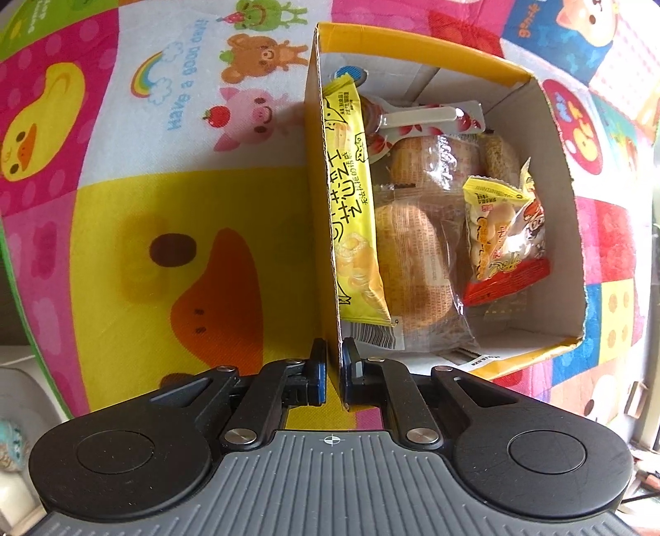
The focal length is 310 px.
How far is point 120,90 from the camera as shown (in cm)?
17.9

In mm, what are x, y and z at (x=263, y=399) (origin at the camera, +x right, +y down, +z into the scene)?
(-17, 33, 74)

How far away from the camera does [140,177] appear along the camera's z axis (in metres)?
0.179

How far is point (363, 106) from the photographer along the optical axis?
176 millimetres

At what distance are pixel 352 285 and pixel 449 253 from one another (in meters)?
0.057

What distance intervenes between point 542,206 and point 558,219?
0.058 feet

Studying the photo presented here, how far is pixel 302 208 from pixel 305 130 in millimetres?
55

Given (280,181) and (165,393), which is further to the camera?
(280,181)

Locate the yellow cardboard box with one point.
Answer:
(320, 206)

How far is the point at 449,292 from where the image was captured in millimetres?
158

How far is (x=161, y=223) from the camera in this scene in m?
0.181

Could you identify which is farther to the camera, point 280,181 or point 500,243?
point 280,181

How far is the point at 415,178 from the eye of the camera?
17.1cm

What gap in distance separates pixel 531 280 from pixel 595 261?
0.190 meters

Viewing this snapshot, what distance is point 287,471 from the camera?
0.050m

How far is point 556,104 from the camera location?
25.6 centimetres

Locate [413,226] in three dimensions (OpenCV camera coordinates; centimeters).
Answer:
(4.3, -2.3, 15.7)

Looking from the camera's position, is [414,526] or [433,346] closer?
[414,526]
